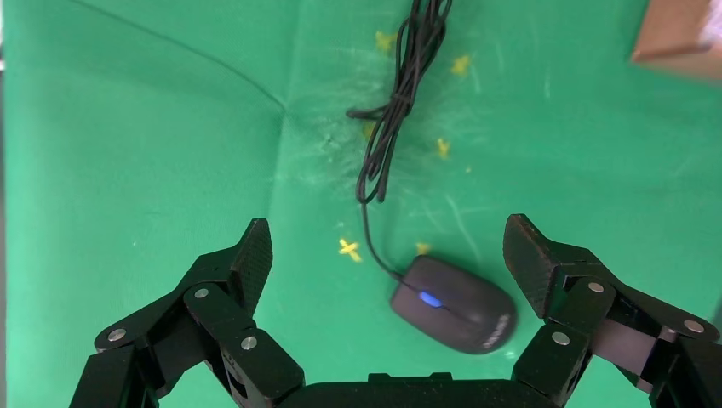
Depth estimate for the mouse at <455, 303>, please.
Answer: 29.1 centimeters
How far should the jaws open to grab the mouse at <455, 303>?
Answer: 6.2 centimeters
